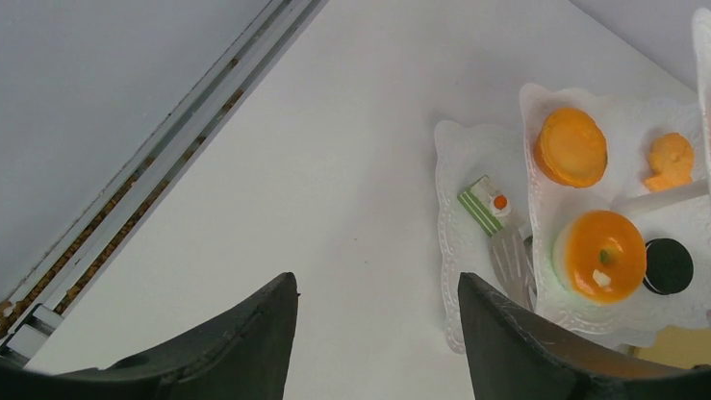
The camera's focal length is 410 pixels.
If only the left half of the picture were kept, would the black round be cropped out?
yes
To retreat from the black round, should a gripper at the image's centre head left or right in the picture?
left
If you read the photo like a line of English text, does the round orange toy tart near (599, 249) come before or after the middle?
after
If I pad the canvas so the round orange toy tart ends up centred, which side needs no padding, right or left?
left
